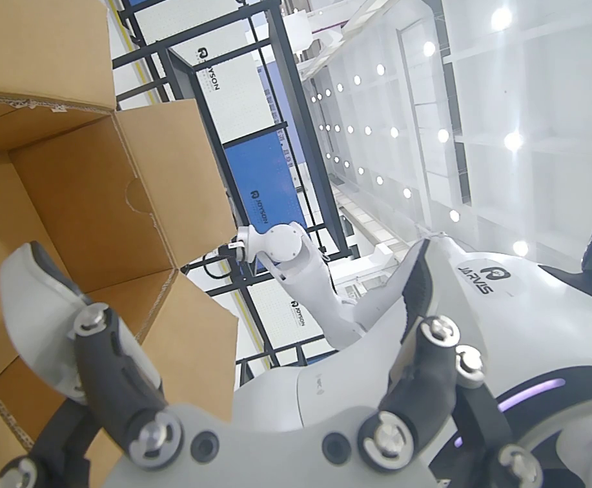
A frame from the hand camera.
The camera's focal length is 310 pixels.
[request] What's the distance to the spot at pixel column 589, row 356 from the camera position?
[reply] 32.7 centimeters
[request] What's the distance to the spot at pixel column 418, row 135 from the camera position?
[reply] 613.1 centimeters
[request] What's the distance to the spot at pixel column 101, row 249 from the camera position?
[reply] 42.0 centimeters
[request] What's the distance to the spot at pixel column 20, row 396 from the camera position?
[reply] 24.3 centimeters
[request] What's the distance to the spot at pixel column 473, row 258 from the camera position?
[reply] 47.8 centimeters
